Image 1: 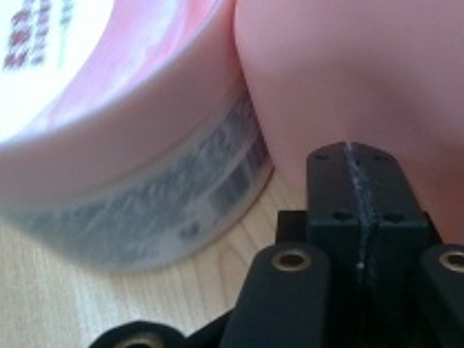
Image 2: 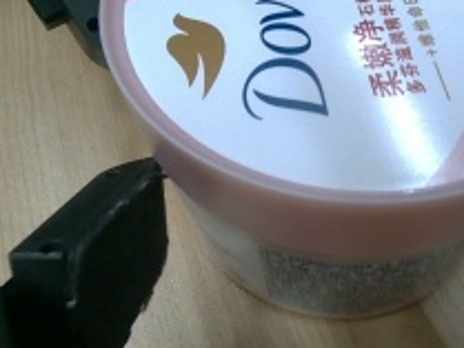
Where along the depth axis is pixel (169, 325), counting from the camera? 13.1 cm.
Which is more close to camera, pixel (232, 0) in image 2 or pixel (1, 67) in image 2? Pixel (232, 0) in image 2.
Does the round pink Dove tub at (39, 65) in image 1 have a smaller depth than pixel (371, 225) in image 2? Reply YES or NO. NO.
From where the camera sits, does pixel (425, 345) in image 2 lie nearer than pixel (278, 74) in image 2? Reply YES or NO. NO.
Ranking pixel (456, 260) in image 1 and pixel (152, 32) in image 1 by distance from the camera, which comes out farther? Pixel (152, 32) in image 1.
